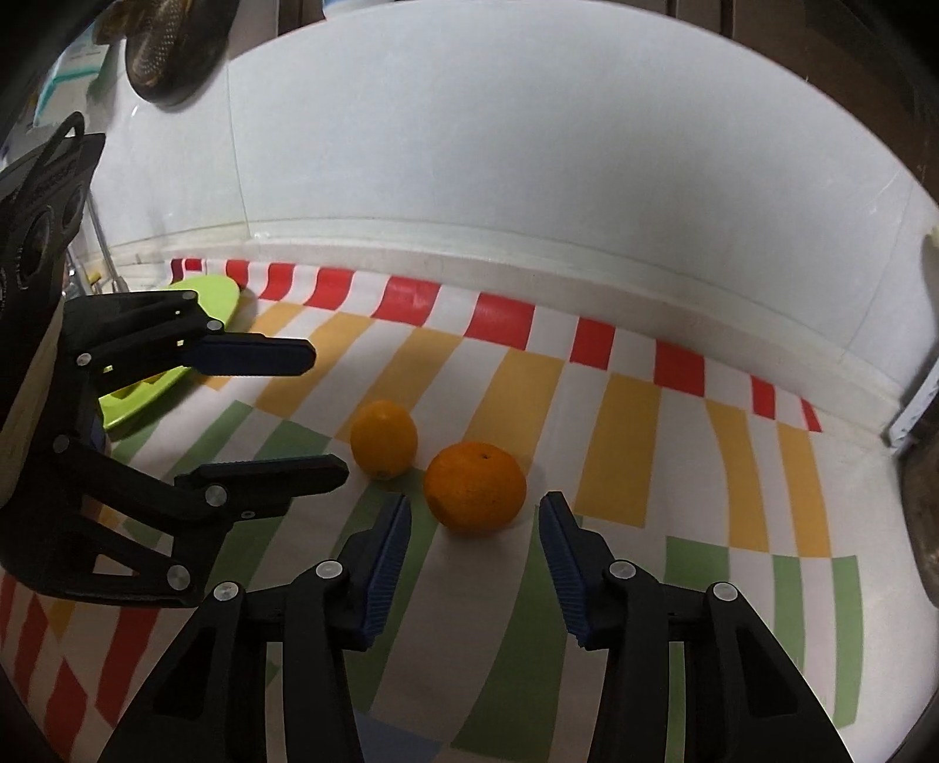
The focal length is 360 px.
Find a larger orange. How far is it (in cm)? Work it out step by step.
Location: (474, 483)
Edges: (424, 487), (526, 487)
Span in the image = 526 - 424 = 102 px
True span ≈ 3.9 cm
Depth = focal length * true span / span in the image = 360 * 3.9 / 102 = 13.8 cm
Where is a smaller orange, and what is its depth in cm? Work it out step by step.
Location: (382, 435)
Edges: (366, 405), (400, 474)
Span in the image = sqrt((400 - 366)^2 + (474 - 405)^2) = 77 px
True span ≈ 3.6 cm
Depth = focal length * true span / span in the image = 360 * 3.6 / 77 = 16.8 cm
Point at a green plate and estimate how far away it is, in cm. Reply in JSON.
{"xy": [220, 292], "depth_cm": 26.4}
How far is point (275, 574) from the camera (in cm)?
12.9
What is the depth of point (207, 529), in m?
0.080
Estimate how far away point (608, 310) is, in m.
0.239
